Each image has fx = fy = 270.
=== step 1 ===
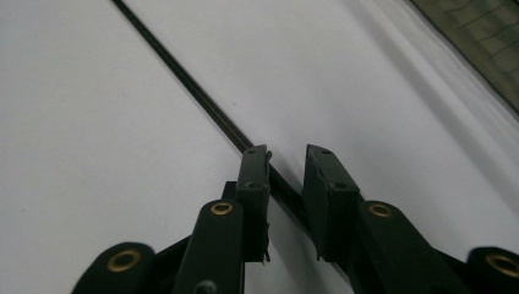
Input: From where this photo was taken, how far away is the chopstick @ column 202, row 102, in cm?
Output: 12.3 centimetres
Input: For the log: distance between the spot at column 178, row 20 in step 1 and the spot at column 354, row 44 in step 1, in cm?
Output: 9.1 centimetres
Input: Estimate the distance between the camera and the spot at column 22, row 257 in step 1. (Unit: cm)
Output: 10.5 centimetres
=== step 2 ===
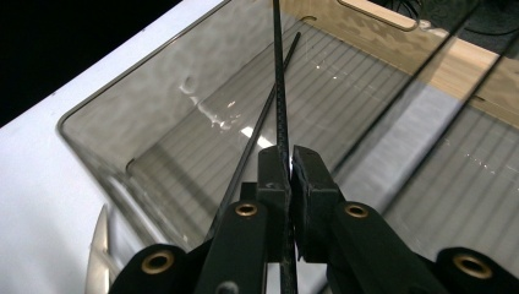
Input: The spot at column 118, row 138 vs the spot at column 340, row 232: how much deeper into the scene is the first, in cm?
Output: 15.0 centimetres
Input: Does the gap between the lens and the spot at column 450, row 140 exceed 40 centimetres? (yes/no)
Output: No
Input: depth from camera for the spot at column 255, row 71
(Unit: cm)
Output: 26.9 centimetres
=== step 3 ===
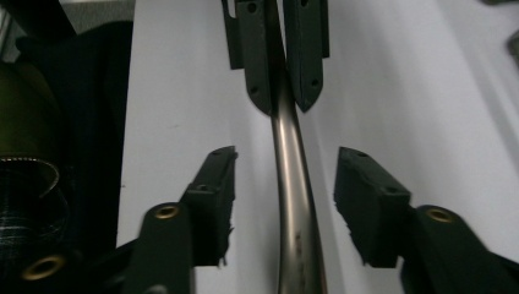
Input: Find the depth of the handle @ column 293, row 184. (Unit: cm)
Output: 8.3 centimetres
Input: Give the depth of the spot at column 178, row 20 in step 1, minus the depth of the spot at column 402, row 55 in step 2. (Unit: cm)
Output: -10.8 centimetres
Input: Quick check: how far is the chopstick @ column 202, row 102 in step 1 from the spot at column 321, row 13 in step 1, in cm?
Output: 7.7 centimetres
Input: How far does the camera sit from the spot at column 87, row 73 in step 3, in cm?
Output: 24.4 centimetres
